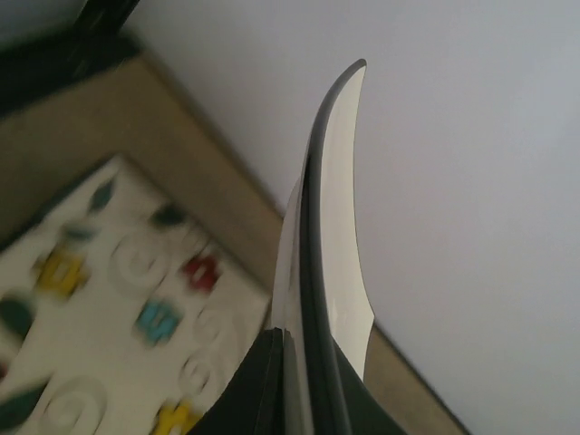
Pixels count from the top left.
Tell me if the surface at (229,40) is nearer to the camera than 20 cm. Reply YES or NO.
NO
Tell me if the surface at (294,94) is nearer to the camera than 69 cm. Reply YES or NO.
YES
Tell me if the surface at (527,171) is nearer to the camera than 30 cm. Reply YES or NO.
NO
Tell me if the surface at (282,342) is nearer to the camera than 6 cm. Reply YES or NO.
NO
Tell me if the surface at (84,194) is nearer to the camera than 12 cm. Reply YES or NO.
NO
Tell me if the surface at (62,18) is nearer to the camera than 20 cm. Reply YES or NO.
NO
